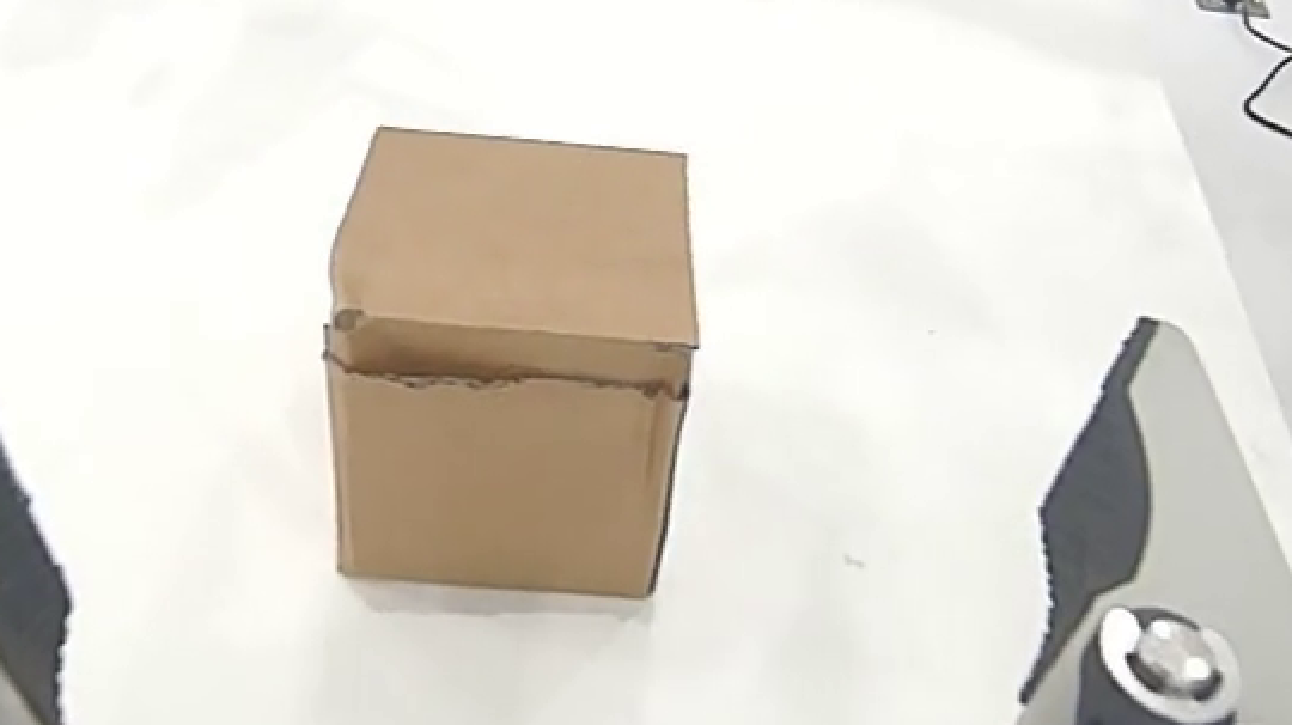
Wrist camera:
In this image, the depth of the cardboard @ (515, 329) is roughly 22.5 centimetres.
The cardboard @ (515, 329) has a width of 7.3 centimetres.
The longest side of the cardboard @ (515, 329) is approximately 10.9 centimetres.
